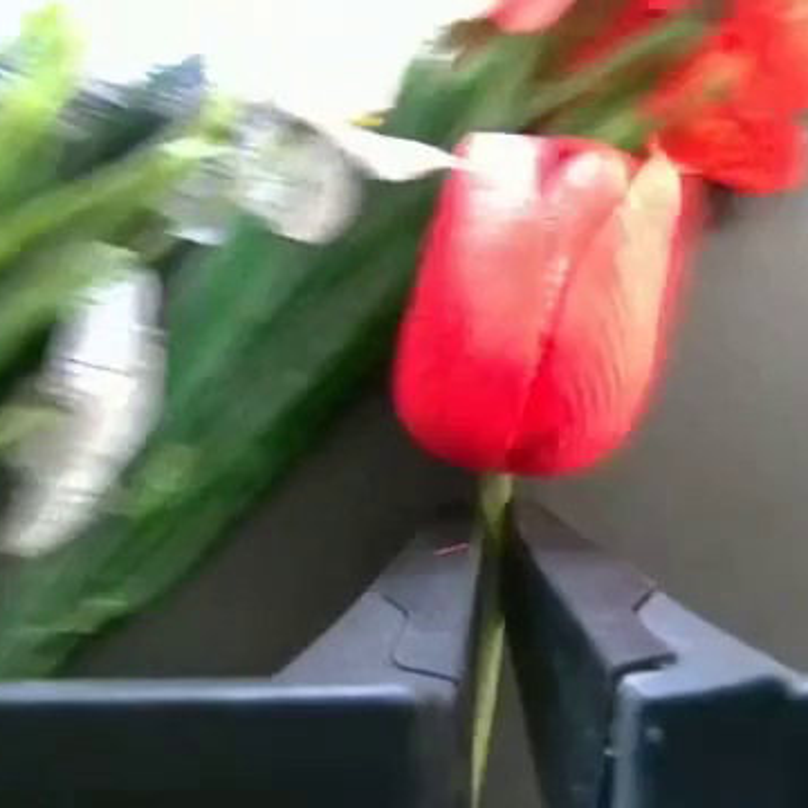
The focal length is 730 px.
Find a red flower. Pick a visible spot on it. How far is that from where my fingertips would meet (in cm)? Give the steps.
Where the fingertips would meet: pixel (501, 529), depth ~ 10.9 cm
Red flower: pixel (533, 328), depth ~ 8.4 cm
Ahead = object depth - fingertip depth = 8.4 - 10.9 = -2.5 cm
Right of the fingertips ~ 0.1 cm
Down from the fingertips ~ -2.7 cm
Total distance = sqrt(ahead**2 + right**2 + down**2) = sqrt((-2.5)**2 + 0.1**2 + (-2.7)**2) = 3.7 cm
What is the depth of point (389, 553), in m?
0.11
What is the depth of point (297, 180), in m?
0.10
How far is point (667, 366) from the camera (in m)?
0.12
